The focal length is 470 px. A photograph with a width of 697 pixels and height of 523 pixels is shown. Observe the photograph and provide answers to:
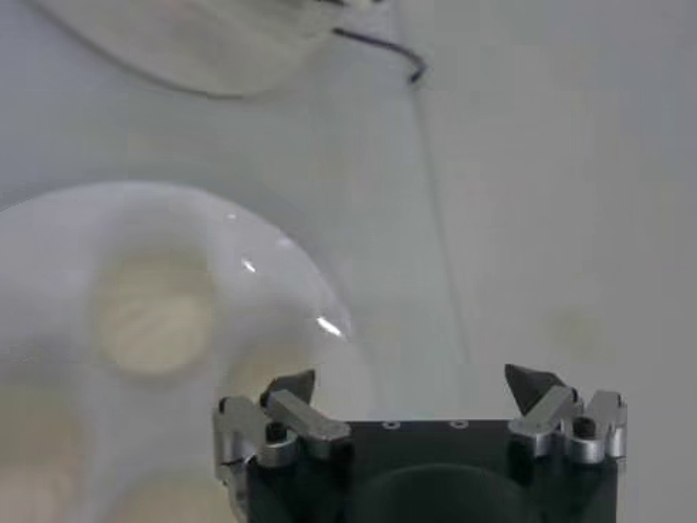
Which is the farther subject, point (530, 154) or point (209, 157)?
point (530, 154)

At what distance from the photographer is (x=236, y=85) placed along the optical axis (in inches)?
16.75

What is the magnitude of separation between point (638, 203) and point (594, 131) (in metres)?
0.087

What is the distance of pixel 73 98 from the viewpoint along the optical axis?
33.4 cm

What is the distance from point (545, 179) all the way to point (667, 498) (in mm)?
326

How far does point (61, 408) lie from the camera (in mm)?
280

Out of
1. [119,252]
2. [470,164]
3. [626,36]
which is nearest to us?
[119,252]

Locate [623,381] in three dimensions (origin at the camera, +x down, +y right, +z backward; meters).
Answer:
(0.115, 0.264, -0.422)

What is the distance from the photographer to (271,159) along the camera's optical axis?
0.431 m

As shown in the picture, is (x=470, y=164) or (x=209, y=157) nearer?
(x=209, y=157)

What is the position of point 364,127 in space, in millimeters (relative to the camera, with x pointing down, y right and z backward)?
(-150, 19, -527)

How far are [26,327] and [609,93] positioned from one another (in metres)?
0.511

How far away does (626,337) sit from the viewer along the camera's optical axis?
1.384 feet

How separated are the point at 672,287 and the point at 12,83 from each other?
52.6 centimetres

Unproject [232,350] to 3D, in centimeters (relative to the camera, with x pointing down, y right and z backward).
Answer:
(6.6, -8.5, -35.5)

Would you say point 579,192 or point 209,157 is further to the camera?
point 579,192

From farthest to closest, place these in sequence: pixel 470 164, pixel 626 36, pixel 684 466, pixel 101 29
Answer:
pixel 470 164
pixel 626 36
pixel 684 466
pixel 101 29

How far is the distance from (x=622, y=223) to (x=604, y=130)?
0.096m

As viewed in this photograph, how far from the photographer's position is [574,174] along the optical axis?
1.522 feet

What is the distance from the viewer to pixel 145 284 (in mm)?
325

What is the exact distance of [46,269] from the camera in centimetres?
28.3

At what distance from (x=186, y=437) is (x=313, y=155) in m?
0.274

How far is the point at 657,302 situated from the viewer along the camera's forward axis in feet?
1.320
